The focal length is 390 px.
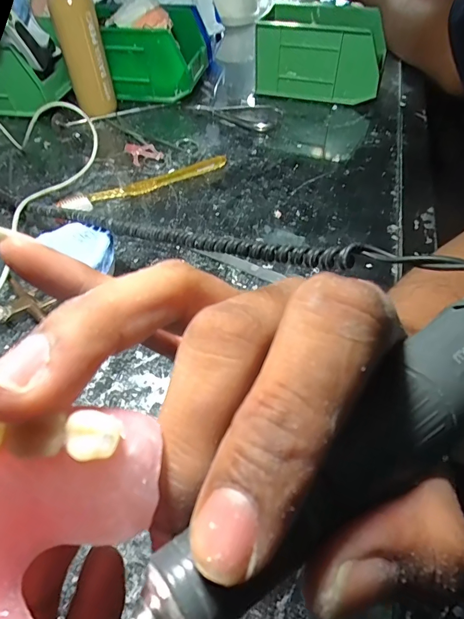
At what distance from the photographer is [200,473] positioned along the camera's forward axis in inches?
2.92

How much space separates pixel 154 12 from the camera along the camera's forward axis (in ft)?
1.62

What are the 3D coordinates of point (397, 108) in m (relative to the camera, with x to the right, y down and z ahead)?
(0.217, -0.264, 0.516)

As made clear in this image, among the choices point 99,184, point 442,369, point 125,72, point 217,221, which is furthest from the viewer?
point 125,72

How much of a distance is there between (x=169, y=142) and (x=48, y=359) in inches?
18.01

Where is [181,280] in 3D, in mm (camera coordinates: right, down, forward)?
(-13, -7, 98)

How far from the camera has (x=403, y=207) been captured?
1.288 feet

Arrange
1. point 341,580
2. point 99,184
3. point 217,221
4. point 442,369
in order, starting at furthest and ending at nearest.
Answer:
point 99,184
point 217,221
point 442,369
point 341,580

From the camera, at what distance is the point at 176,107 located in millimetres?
543

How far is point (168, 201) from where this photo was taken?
401mm

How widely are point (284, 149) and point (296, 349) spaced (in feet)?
1.44

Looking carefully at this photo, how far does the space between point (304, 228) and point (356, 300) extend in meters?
0.31

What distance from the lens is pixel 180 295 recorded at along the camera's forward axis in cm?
9.7

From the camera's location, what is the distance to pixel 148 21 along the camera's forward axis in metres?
0.49

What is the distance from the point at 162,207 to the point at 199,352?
33.9 cm

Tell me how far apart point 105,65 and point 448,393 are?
0.55 m

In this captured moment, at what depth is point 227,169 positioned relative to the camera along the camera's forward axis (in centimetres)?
43.9

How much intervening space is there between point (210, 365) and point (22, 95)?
0.58 meters

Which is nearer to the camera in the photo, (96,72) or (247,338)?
(247,338)

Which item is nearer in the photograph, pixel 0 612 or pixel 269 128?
pixel 0 612

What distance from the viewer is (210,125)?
50.7cm

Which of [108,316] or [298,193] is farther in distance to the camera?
[298,193]

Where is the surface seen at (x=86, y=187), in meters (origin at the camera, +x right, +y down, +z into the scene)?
(-0.155, -0.130, 0.419)
